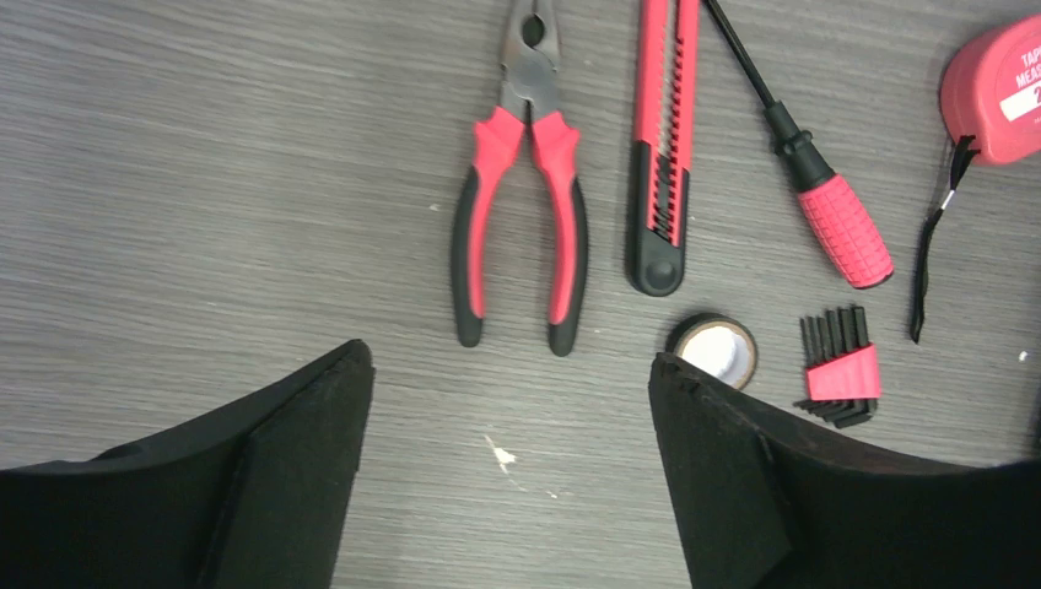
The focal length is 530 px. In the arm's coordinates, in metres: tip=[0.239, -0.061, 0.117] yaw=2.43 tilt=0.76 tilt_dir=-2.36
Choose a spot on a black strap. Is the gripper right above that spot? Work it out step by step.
Black strap: pixel (963, 153)
Going straight down, the gripper lands at: (496, 308)
Error right in the image ≈ 0.217 m
Error up in the image ≈ 0.073 m
Image right, in the arm's axes = (cos(yaw), sin(yaw)) = (cos(2.43), sin(2.43)) = (-0.757, 0.653)
Image up, in the arm's axes = (-sin(yaw), cos(yaw)) = (-0.653, -0.757)
Move = error right · image right + error up · image up = 0.217 · (-0.757, 0.653) + 0.073 · (-0.653, -0.757) = (-0.212, 0.086) m
Goal = tip + move = (0.239, -0.061) + (-0.212, 0.086) = (0.027, 0.025) m
Distance to move = √((-0.212)² + 0.086²) = 0.229 m
Lined up (within 0.02 m)? 0.229 ≥ 0.02, so no
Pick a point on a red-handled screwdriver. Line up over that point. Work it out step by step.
Red-handled screwdriver: pixel (832, 209)
Going straight down, the gripper lands at: (496, 308)
Error right in the image ≈ 0.150 m
Error up in the image ≈ 0.046 m
Image right, in the arm's axes = (cos(yaw), sin(yaw)) = (cos(2.43), sin(2.43)) = (-0.757, 0.653)
Image up, in the arm's axes = (-sin(yaw), cos(yaw)) = (-0.653, -0.757)
Move = error right · image right + error up · image up = 0.150 · (-0.757, 0.653) + 0.046 · (-0.653, -0.757) = (-0.144, 0.063) m
Goal = tip + move = (0.239, -0.061) + (-0.144, 0.063) = (0.095, 0.002) m
Distance to move = √((-0.144)² + 0.063²) = 0.157 m
Lined up to begin with (within 0.02 m)? 0.157 ≥ 0.02, so no
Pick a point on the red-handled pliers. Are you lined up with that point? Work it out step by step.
Red-handled pliers: pixel (529, 103)
Going straight down, the gripper lands at: (496, 308)
Error right in the image ≈ 0.014 m
Error up in the image ≈ 0.090 m
Image right, in the arm's axes = (cos(yaw), sin(yaw)) = (cos(2.43), sin(2.43)) = (-0.757, 0.653)
Image up, in the arm's axes = (-sin(yaw), cos(yaw)) = (-0.653, -0.757)
Move = error right · image right + error up · image up = 0.014 · (-0.757, 0.653) + 0.090 · (-0.653, -0.757) = (-0.069, -0.059) m
Goal = tip + move = (0.239, -0.061) + (-0.069, -0.059) = (0.170, -0.120) m
Distance to move = √((-0.069)² + (-0.059)²) = 0.091 m
Lined up (within 0.02 m)? 0.091 ≥ 0.02, so no
